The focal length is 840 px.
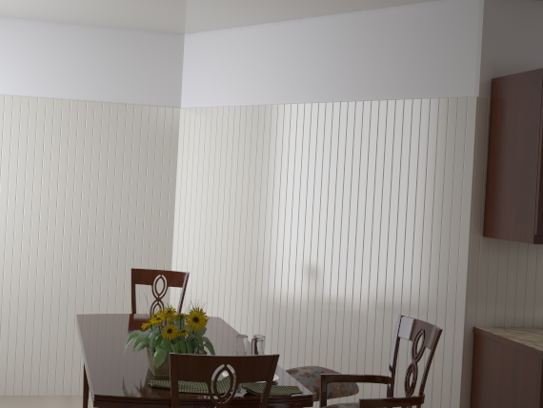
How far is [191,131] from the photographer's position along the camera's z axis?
5.57 meters

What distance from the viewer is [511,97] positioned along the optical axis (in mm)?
4018

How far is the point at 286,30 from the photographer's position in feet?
16.5

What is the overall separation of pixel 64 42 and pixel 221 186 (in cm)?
141

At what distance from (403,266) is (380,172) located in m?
0.52

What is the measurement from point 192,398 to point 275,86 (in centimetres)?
275

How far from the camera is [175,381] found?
2.51 m

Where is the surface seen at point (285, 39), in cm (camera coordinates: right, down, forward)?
(8, -99, 505)

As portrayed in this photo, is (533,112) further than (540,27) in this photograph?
No

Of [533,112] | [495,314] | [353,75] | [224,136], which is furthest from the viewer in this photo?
[224,136]

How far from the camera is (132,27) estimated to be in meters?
5.48

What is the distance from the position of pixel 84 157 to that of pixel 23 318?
44.3 inches

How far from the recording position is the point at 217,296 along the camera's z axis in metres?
5.37

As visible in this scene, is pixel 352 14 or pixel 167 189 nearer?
pixel 352 14

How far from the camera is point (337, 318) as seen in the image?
4724 mm

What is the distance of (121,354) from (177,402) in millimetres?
835

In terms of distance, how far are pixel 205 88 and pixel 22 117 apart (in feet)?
3.96

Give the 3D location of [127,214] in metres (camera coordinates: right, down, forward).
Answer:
(-0.97, 0.07, 5.60)

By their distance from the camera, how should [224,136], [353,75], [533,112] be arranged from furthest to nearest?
[224,136] → [353,75] → [533,112]

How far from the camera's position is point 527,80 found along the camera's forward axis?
3.89 m

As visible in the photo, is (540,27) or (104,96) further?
(104,96)

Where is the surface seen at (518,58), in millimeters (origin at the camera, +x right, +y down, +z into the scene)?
(1224, -722, 4233)

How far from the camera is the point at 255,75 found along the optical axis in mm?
5205
